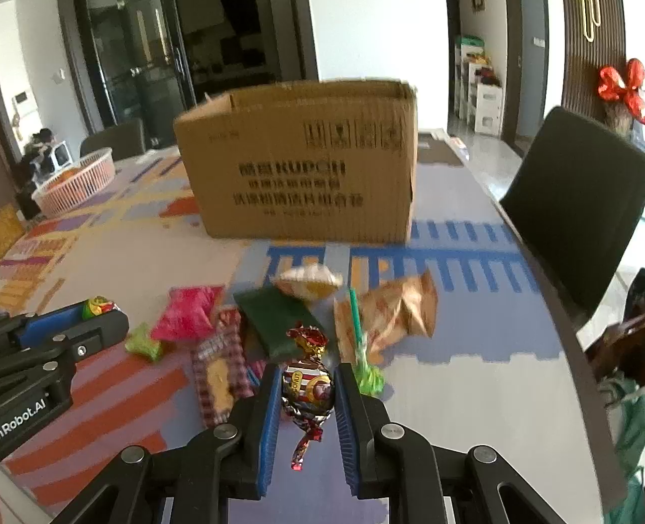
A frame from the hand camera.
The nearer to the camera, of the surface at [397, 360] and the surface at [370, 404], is the surface at [370, 404].
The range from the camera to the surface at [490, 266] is 281 mm.
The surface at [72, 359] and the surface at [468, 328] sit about 262 mm from each other.
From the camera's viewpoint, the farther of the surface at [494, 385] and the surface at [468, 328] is the surface at [468, 328].
